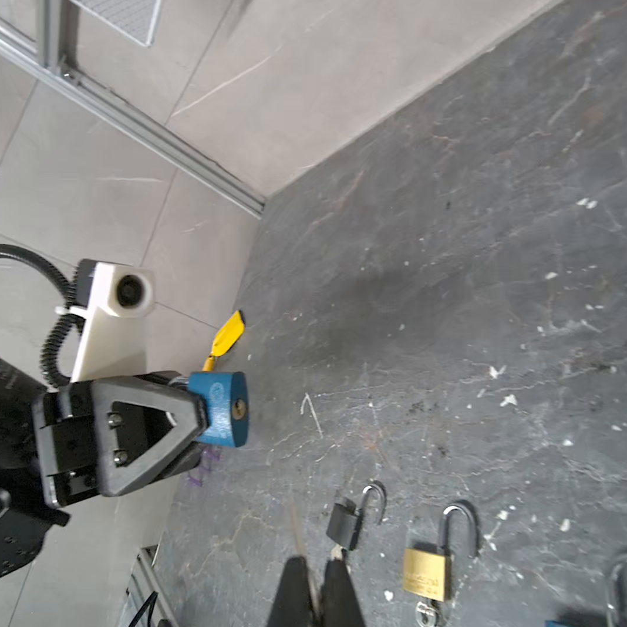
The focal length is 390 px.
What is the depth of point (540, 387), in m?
0.266
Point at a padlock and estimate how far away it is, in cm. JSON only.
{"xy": [346, 521], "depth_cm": 35.4}
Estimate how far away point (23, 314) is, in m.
0.681
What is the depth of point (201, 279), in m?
0.853
